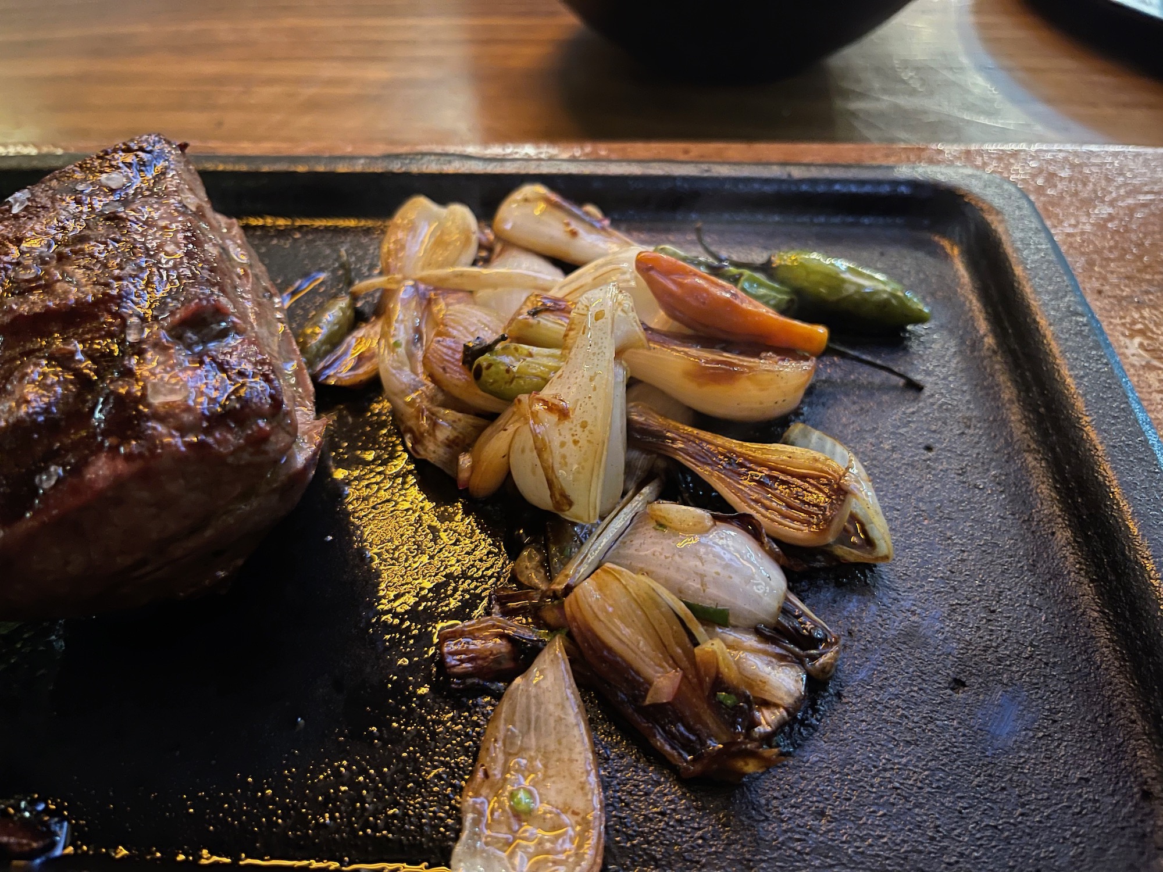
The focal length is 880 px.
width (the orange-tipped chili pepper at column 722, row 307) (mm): 11
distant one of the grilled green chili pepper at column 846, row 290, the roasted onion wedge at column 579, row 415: grilled green chili pepper
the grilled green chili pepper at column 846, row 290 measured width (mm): 13
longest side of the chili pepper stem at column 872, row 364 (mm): 23
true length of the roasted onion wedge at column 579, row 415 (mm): 42
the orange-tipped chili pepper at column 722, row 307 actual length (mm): 42
